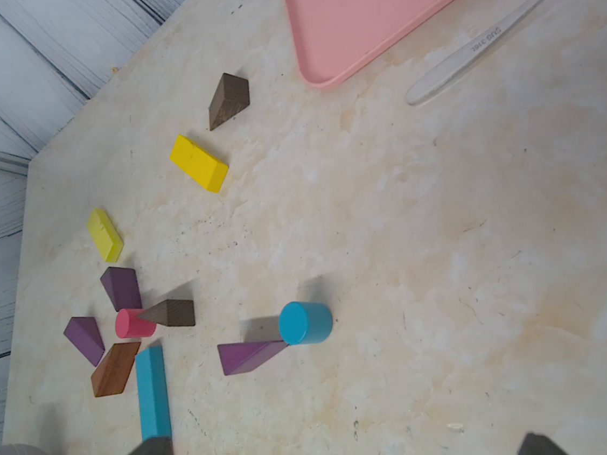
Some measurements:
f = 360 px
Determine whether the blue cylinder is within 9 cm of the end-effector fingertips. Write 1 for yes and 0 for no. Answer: 0
